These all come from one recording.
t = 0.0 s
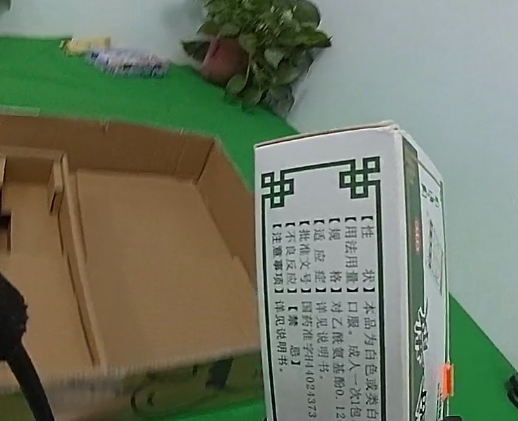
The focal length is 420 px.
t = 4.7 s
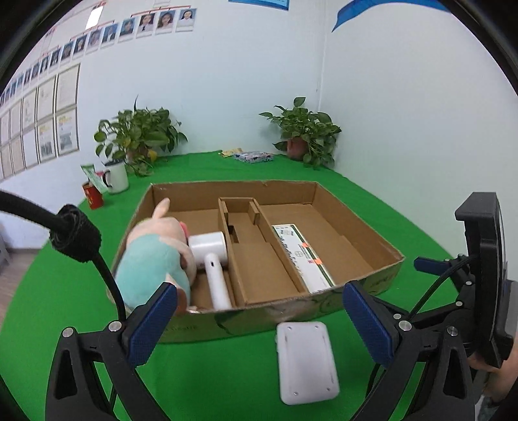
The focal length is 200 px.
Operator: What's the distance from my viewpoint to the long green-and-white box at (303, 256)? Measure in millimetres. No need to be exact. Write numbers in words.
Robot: three hundred thirteen millimetres
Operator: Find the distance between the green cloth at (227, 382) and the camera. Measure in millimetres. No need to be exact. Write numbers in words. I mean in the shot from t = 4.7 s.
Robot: one hundred seventy millimetres
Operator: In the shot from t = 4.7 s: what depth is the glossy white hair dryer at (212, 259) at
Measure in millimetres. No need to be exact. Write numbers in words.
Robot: two hundred eighty-two millimetres
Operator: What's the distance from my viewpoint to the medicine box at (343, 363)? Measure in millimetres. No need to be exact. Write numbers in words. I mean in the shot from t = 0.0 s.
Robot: eighty-two millimetres
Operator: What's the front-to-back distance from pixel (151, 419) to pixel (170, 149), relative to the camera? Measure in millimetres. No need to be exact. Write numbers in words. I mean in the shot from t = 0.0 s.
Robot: two hundred seventy-six millimetres
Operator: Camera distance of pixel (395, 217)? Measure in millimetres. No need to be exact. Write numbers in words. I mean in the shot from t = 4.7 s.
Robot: five hundred ninety-three millimetres
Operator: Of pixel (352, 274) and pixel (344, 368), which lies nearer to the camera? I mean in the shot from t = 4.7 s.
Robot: pixel (344, 368)
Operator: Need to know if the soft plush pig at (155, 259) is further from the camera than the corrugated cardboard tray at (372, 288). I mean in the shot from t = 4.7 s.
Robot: nope
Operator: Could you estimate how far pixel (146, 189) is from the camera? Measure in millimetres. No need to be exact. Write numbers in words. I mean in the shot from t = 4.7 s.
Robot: six hundred twenty-two millimetres
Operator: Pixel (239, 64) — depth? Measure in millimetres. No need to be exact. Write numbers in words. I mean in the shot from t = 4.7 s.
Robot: eight hundred ninety millimetres
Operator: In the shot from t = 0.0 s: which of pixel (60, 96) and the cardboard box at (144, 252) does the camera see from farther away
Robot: pixel (60, 96)
